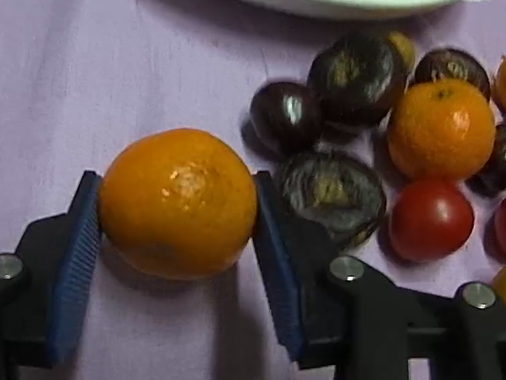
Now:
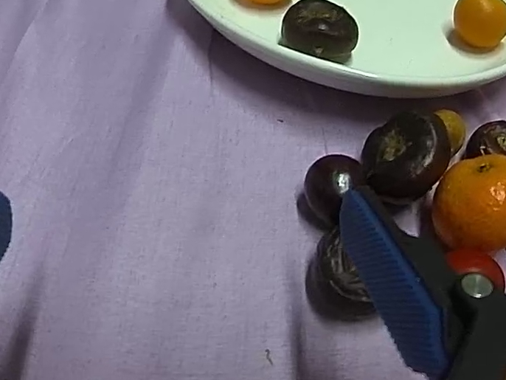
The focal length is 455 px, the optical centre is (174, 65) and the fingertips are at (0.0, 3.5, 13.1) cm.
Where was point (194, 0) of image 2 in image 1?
out of view
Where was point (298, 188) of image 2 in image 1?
[242, 116]
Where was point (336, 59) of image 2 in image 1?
out of view
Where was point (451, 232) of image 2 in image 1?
[412, 161]
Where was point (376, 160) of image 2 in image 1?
[326, 84]
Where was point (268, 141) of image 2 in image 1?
[204, 66]
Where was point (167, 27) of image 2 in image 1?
out of view
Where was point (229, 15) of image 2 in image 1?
out of view
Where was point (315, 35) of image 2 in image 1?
out of view
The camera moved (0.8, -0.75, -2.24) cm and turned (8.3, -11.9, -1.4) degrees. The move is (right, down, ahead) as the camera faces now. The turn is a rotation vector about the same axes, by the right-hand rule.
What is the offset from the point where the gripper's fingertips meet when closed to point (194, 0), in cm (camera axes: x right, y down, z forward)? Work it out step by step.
Same point in image 1: out of view, so can't triangulate
Depth ≈ 23.9 cm
Right of the camera = (x - centre x) * depth / focal length = (194 - 174) * 23.9 / 455 = 1.1 cm
Down from the camera = (y - centre y) * depth / focal length = (0 - 65) * 23.9 / 455 = -3.4 cm
From the fingertips = (right, down, depth) - fingertips = (1.1, -3.4, 23.9) - (0.0, 3.5, 13.1) = (1.1, -6.9, 10.8) cm
If I closed now, would that point be between the fingertips? no
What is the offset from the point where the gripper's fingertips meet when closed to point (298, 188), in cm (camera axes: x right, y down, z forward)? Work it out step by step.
Same point in image 1: (242, 116)
Lens distortion: too large to triangulate
Depth ≈ 18.8 cm
Right of the camera ≈ 5.4 cm
Down from the camera ≈ 5.4 cm
From the fingertips = (right, down, depth) - fingertips = (5.4, 5.4, 18.8) - (0.0, 3.5, 13.1) = (5.4, 1.9, 5.7) cm
If I closed now, would that point be between the fingertips? no
